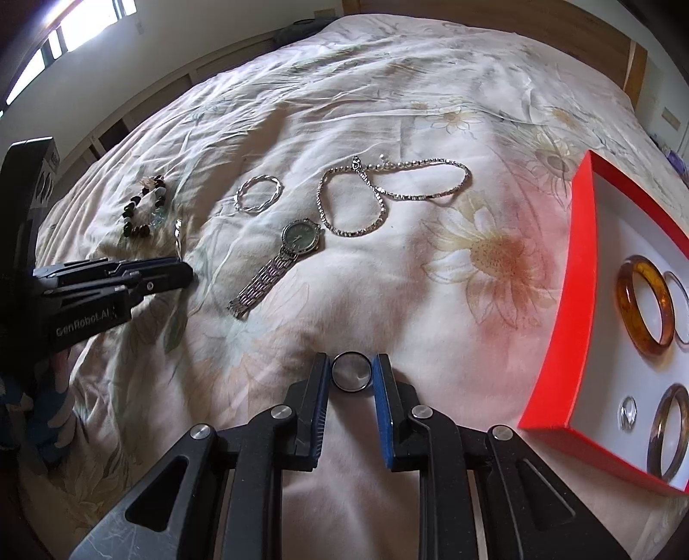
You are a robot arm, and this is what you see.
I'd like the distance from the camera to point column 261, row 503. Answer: 43 millimeters
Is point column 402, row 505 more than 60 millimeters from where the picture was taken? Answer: yes
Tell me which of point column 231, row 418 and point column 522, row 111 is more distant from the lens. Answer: point column 522, row 111
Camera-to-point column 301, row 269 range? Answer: 152 millimeters
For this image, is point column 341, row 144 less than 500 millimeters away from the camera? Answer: yes
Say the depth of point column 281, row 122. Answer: 221 millimeters
